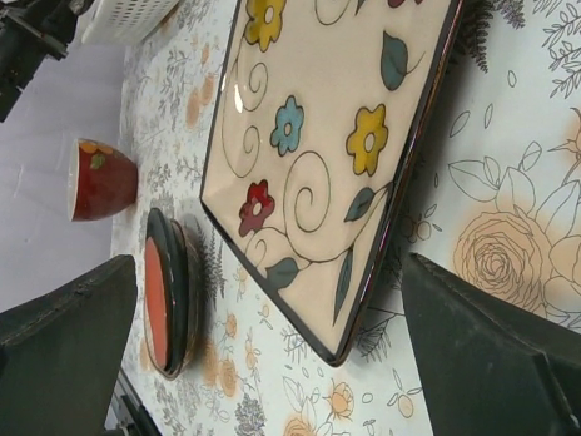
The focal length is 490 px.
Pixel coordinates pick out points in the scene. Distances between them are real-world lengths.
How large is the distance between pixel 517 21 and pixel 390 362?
0.148 m

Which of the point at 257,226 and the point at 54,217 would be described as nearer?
the point at 257,226

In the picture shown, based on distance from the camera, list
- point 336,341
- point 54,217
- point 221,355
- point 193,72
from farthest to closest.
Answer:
point 54,217, point 193,72, point 221,355, point 336,341

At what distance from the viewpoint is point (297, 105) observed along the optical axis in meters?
0.286

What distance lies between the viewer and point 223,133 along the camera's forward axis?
0.362 metres

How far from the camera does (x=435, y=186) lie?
8.08 inches

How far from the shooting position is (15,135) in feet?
2.465

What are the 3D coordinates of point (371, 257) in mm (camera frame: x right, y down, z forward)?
(34, 16, 208)

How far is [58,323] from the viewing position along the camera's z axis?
0.305ft

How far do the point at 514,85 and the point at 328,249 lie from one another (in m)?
0.115

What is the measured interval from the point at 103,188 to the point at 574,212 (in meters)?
0.575

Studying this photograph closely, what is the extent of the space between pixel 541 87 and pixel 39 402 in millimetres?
170

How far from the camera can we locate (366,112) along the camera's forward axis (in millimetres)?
230

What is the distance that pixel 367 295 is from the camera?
211 millimetres

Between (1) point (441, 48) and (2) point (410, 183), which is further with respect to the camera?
(2) point (410, 183)

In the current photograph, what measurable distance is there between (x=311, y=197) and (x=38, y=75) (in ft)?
2.224

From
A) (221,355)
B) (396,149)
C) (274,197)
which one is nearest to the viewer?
(396,149)

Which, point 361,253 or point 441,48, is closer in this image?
point 441,48

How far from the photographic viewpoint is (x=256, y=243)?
307 mm

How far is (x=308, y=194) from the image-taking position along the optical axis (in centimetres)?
26.9

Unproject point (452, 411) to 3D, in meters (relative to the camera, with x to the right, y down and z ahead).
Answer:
(0.035, 0.042, 0.109)

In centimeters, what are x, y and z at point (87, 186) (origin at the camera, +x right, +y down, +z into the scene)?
(-25.6, -4.0, 60.9)

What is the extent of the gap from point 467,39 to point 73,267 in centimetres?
77.2
